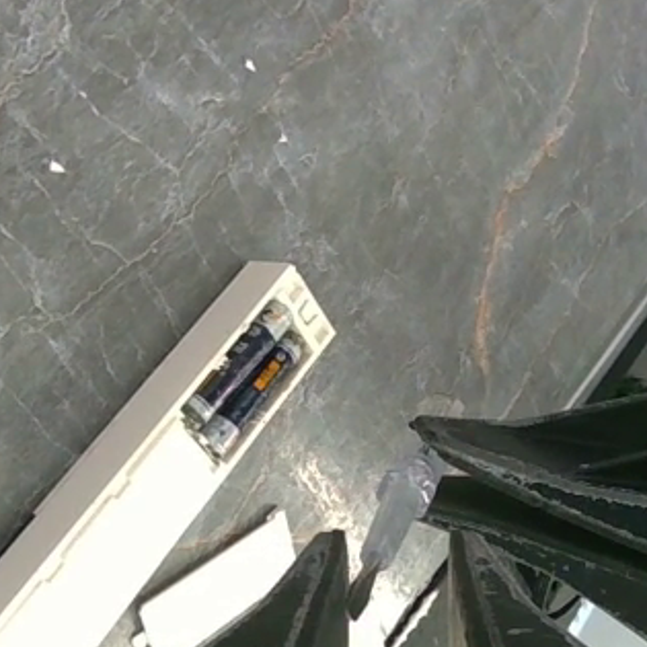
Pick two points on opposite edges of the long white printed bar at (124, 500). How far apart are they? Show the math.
Actual size ≈ 3.4 cm
Edges: (77, 461), (176, 542)
Size in the image = sqrt((176 - 77)^2 + (542 - 461)^2) = 128 px
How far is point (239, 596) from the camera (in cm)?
29.4
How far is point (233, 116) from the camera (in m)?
0.263
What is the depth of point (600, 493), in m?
0.200
